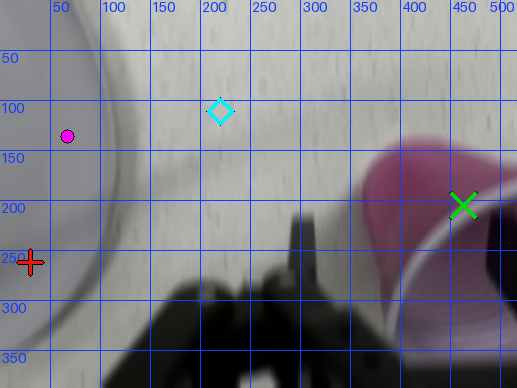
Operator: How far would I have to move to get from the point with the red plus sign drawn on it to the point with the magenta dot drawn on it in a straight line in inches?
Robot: about 2.4 inches
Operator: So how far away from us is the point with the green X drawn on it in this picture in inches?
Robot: about 5.1 inches
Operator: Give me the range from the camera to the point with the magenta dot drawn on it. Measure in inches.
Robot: about 9.1 inches
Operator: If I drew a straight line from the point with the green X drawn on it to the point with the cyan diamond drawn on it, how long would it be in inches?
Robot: about 5.1 inches
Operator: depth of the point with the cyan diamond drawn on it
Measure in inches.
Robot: about 9.2 inches
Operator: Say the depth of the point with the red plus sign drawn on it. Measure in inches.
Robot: about 9.7 inches
